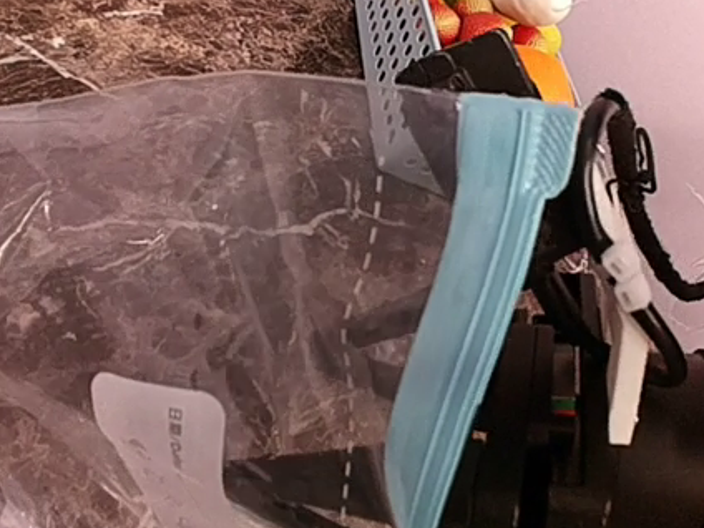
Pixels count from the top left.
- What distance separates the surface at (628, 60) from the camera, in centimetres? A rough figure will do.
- 63 centimetres
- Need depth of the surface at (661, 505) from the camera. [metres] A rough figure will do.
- 0.12 metres
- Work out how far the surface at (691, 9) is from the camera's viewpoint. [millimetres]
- 560 millimetres
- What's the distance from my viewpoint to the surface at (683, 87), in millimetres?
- 594 millimetres
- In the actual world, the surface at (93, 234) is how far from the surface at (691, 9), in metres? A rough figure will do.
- 0.68 metres
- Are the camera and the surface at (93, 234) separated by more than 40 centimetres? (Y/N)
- N
